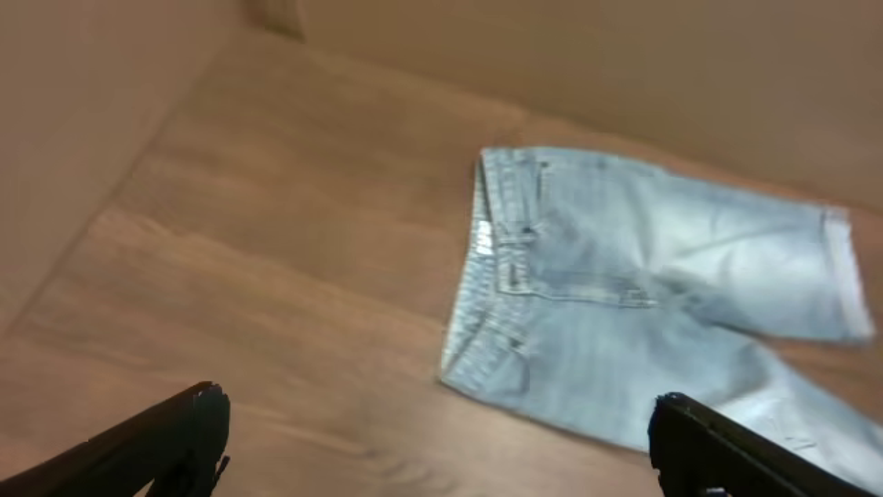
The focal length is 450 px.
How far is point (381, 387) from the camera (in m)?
0.53
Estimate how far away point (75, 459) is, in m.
0.06
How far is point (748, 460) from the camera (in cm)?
6.7
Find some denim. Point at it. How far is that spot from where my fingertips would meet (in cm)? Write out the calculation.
Where the fingertips would meet: pixel (439, 408), depth ≈ 9.5 cm
Denim: pixel (642, 267), depth ≈ 60.3 cm
Ahead = object depth − fingertip depth = 60.3 − 9.5 = 50.8 cm
Right of the fingertips ≈ 26.9 cm
Down from the fingertips ≈ -1.1 cm
Straight-line distance = √(ahead² + right² + down²) = √(50.8² + 26.9² + (-1.1)²) = 57.5 cm
